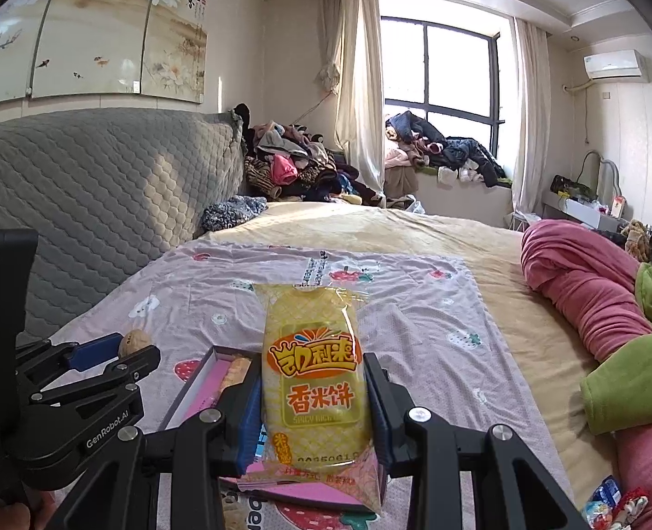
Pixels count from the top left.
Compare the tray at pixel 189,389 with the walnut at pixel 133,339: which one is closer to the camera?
Should be the walnut.
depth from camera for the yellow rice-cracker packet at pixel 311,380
Roughly 9.6 cm from the viewpoint.
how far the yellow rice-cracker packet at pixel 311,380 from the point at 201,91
Best guess: 193.1 cm.
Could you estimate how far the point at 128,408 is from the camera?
Estimated at 10.4 cm.
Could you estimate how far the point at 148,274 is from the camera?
It's about 71.1 cm away.
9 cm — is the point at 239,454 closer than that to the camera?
yes
